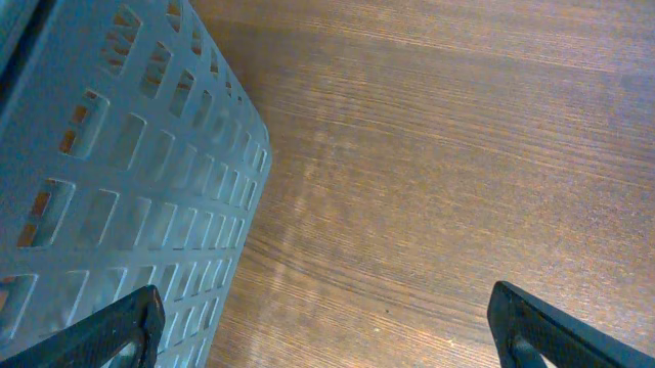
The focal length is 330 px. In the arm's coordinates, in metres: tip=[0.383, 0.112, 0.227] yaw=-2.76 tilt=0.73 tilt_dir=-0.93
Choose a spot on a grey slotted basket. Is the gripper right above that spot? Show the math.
Grey slotted basket: pixel (135, 148)
Spot straight below the gripper: (382, 278)
Error right in the image: about -0.100 m
Error up in the image: about 0.063 m
Image right, in the arm's axes = (cos(yaw), sin(yaw)) = (cos(-2.76), sin(-2.76)) = (-0.928, -0.372)
Image up, in the arm's axes = (-sin(yaw), cos(yaw)) = (0.372, -0.928)
Move = error right * image right + error up * image up = -0.100 * (-0.928, -0.372) + 0.063 * (0.372, -0.928) = (0.116, -0.021) m
Target = tip + move = (0.383, 0.112) + (0.116, -0.021) = (0.499, 0.091) m
Distance to move = sqrt(0.116^2 + (-0.021)^2) = 0.118 m
Lined up (within 0.02 m)? 0.118 >= 0.02, so no
